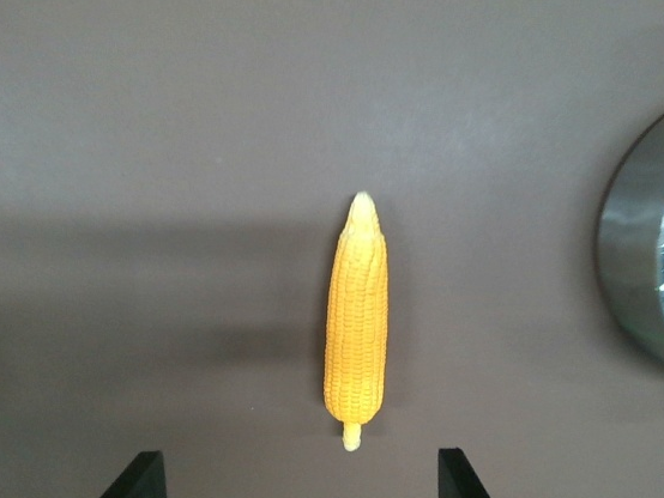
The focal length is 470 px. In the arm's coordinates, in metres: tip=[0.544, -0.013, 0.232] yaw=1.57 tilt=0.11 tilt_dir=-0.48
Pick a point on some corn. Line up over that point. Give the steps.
Corn: at (356, 327)
Where the gripper would land: (328, 316)
Error right in the picture: about 0.021 m
Error up in the picture: about -0.006 m
Picture right, in the arm's axes = (cos(yaw), sin(yaw)) = (cos(1.57), sin(1.57)) = (0.001, 1.000)
Picture up, in the arm's axes = (-sin(yaw), cos(yaw)) = (-1.000, 0.001)
Move = error right * picture right + error up * picture up = 0.021 * (0.001, 1.000) + (-0.006) * (-1.000, 0.001) = (0.006, 0.021) m
New position = tip + move = (0.544, -0.013) + (0.006, 0.021) = (0.550, 0.008) m
Length of the move = sqrt(0.006^2 + 0.021^2) = 0.022 m
Lined up before moving (within 0.02 m)? 0.022 >= 0.02, so no
